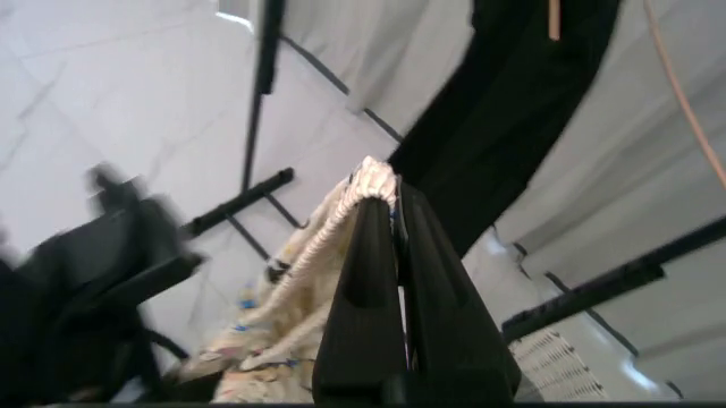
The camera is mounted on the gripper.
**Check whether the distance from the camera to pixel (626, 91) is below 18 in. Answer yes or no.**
No

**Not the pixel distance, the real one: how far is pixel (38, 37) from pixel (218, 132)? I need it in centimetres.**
67.6

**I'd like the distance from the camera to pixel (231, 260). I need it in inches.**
40.9

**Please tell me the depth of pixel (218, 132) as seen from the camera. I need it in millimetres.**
1263

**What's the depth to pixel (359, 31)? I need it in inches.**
55.6

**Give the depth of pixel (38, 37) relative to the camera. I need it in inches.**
48.4

